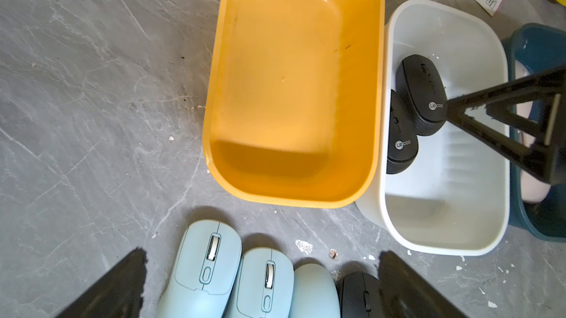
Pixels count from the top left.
Q1. real length of the black mouse at (417,77)?
Options: 0.088 m | 0.048 m
A1. 0.088 m

Q2. Tell me which of the yellow bin at (293,102) and the light blue mouse at (195,297) sits nearer to the lens.
Options: the yellow bin | the light blue mouse
A2. the light blue mouse

Q3. Camera-to-black mouse at (417,77) range?
Options: 0.283 m | 0.155 m
A3. 0.283 m

